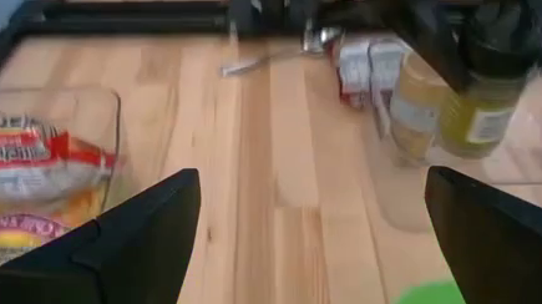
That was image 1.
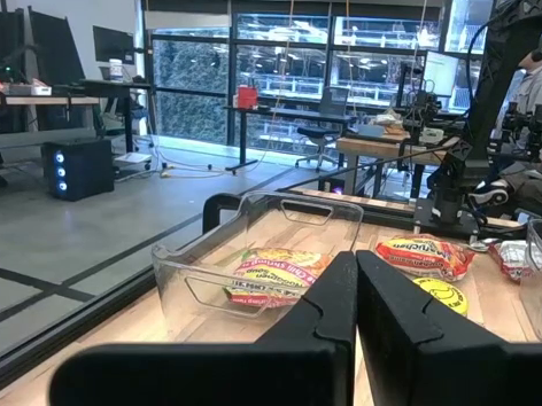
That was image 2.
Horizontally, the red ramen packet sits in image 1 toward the left.
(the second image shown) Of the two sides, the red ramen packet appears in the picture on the right.
